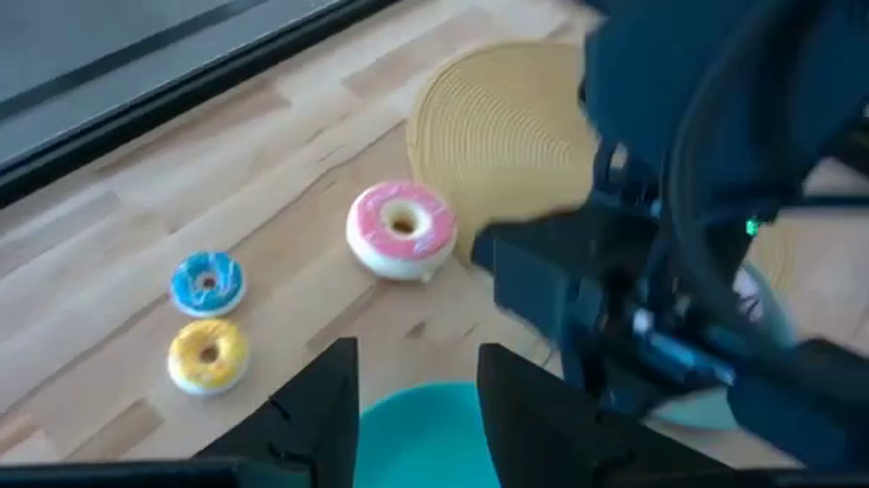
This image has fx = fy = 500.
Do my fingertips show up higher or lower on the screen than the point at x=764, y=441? Higher
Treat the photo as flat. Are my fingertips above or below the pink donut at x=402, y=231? Below
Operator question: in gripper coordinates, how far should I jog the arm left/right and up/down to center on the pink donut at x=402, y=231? 7 millimeters right, 51 millimeters down
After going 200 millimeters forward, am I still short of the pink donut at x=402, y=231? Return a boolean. True
